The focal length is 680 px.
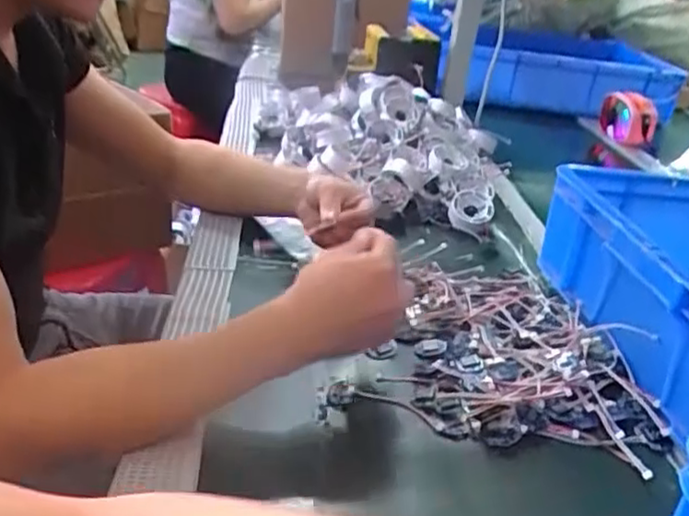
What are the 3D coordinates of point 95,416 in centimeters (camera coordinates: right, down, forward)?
(-18.9, 12.0, 51.2)

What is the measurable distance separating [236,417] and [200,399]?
0.032 metres

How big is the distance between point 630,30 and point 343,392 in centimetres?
154.9

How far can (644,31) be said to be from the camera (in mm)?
1759

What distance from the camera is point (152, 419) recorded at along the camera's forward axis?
0.516 m

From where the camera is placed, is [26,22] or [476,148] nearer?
[26,22]

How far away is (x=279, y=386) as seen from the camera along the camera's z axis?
0.529 m

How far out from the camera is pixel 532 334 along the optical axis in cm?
61.9

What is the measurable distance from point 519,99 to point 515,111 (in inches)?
1.74

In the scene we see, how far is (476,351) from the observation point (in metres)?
0.615

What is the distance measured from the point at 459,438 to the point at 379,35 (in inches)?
37.42

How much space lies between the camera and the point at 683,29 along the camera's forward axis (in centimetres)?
178.0

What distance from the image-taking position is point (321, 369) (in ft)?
1.911

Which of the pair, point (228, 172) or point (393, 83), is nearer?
point (228, 172)

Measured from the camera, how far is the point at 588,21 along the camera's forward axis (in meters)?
1.876

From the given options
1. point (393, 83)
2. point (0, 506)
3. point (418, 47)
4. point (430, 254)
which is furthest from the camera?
point (418, 47)

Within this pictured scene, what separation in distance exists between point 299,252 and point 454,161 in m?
0.296

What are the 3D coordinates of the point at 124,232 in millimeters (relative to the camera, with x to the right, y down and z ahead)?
(-440, -51, 1354)

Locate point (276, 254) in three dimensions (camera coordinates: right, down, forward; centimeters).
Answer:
(-7.7, -0.4, 77.1)

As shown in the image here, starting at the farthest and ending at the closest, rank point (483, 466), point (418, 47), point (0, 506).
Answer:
point (418, 47) > point (483, 466) > point (0, 506)

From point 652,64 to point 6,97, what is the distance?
4.122 ft

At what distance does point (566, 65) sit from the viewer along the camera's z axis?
1395mm

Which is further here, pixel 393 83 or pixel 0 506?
pixel 393 83
